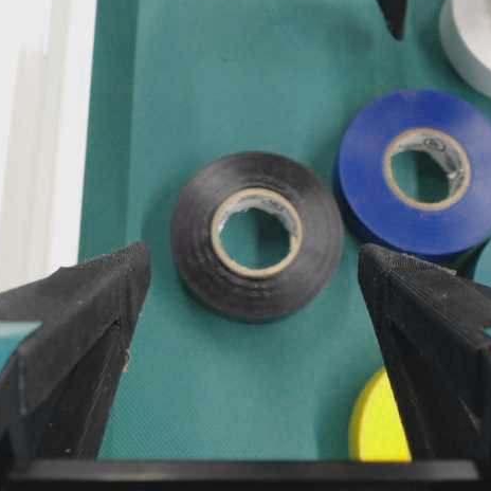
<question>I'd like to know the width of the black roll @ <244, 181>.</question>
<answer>69 mm</answer>
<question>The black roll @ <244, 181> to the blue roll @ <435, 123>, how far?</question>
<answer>88 mm</answer>
